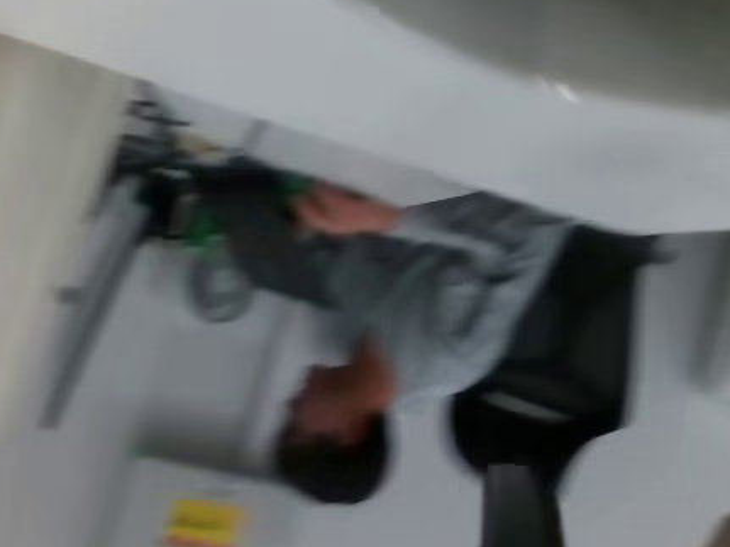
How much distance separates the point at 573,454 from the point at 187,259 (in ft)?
3.355

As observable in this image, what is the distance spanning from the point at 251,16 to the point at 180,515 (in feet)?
7.555

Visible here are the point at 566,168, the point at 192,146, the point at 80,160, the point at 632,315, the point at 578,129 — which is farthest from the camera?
the point at 632,315

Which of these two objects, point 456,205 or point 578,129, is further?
point 456,205

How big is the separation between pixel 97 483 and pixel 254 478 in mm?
390

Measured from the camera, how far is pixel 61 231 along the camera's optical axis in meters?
0.779

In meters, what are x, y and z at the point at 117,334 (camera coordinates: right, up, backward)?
(-0.618, -0.152, -2.586)

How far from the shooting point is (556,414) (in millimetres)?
2302

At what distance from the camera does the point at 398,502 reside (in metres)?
2.719

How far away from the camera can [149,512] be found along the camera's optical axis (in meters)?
2.611

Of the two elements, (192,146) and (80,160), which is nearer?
(80,160)

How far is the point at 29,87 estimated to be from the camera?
72.2 cm

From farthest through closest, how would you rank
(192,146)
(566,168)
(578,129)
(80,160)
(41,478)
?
(41,478) > (192,146) > (80,160) > (566,168) > (578,129)

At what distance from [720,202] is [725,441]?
7.937 feet

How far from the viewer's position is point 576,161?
1.966 feet

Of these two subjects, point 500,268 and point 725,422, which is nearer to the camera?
point 500,268

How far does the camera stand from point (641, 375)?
9.150 ft

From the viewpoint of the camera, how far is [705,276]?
9.213 feet

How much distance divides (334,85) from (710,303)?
2.441 m

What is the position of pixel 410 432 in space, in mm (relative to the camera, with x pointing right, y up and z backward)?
(121, -420, -2722)

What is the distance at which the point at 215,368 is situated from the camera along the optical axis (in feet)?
8.652

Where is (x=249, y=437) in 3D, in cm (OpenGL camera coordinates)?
(-29.6, -42.3, -265.7)

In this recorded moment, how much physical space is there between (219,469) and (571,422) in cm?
91.4
